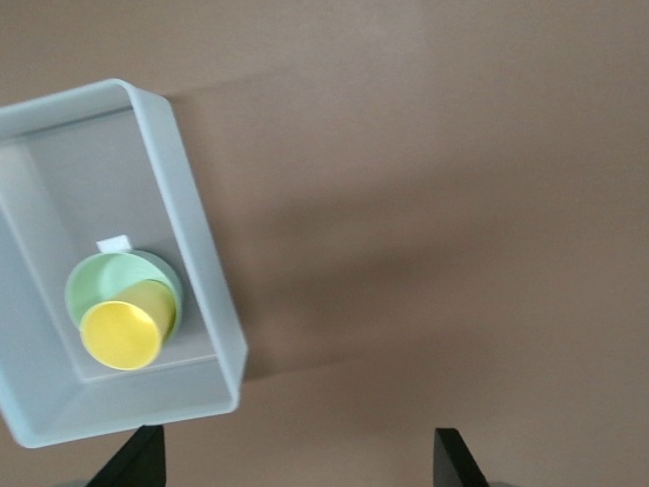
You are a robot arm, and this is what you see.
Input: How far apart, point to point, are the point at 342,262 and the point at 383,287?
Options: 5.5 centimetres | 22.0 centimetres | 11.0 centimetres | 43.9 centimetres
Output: 5.5 centimetres
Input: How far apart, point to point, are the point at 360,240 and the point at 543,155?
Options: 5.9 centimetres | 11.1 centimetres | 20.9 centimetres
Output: 20.9 centimetres
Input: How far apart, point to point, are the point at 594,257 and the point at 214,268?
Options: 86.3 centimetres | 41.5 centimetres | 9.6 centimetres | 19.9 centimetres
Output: 41.5 centimetres
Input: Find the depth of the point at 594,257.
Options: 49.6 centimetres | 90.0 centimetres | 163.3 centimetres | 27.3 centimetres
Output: 49.6 centimetres
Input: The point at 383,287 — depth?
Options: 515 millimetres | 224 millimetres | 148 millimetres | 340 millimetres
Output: 515 millimetres
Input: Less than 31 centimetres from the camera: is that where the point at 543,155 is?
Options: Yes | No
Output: No
